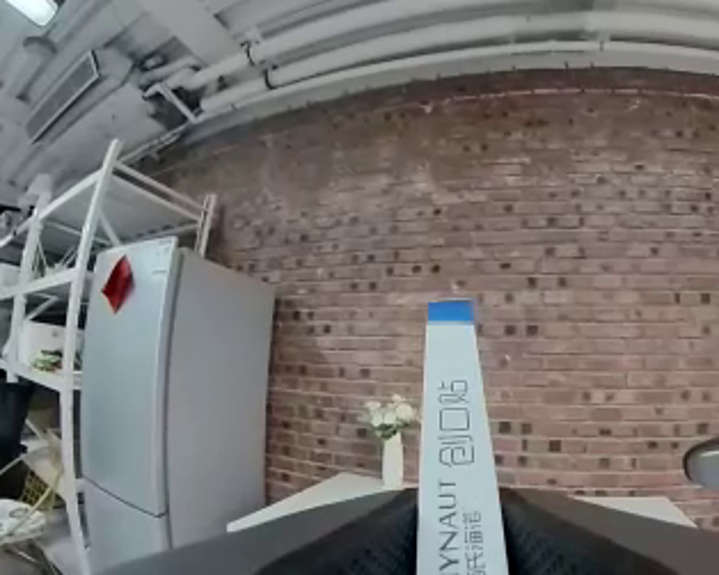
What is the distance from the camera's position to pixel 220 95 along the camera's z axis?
72.46 inches

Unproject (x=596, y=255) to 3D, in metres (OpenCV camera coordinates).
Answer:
(0.845, -0.137, 1.060)

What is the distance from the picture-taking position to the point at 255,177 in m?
1.913

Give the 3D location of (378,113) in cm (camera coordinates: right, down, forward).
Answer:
(6.5, -86.0, 165.6)

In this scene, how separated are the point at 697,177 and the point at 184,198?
7.662ft

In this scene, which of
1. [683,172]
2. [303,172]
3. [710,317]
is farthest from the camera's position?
[303,172]

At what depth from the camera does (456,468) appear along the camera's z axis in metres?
0.095

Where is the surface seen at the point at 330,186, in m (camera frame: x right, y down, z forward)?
(-0.143, -0.473, 1.655)

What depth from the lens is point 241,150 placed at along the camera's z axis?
203.9 cm

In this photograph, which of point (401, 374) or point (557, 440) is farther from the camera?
point (401, 374)

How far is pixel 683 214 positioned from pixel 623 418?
2.715 ft

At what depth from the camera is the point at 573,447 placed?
94.3 centimetres

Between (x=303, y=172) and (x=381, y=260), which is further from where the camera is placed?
(x=303, y=172)

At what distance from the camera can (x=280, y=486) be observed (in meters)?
1.429

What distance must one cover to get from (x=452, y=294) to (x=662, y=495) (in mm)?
1086

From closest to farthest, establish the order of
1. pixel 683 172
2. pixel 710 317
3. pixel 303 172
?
pixel 710 317, pixel 683 172, pixel 303 172

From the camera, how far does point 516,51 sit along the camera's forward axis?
1261 mm

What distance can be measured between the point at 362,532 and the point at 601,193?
1439 millimetres

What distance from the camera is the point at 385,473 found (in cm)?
113.0

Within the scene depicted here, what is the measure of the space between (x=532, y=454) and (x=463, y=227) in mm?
899

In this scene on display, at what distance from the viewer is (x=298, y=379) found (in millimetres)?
1491

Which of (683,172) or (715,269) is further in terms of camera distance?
(683,172)

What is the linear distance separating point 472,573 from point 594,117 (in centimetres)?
166.5
